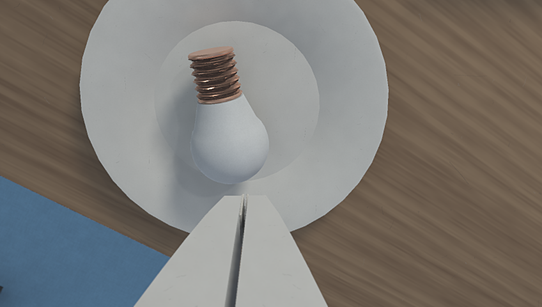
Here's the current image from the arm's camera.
The range from the camera to the plate at (x=283, y=78) is 24 cm.
Comparing how far the bulb at (x=224, y=121) and pixel (x=317, y=115) are from the camera, the nearer is the bulb at (x=224, y=121).
With pixel (x=114, y=24) set to zero depth, pixel (x=512, y=144) sits at 5 cm.
In camera coordinates, pixel (x=222, y=171) has a depth of 21 cm.
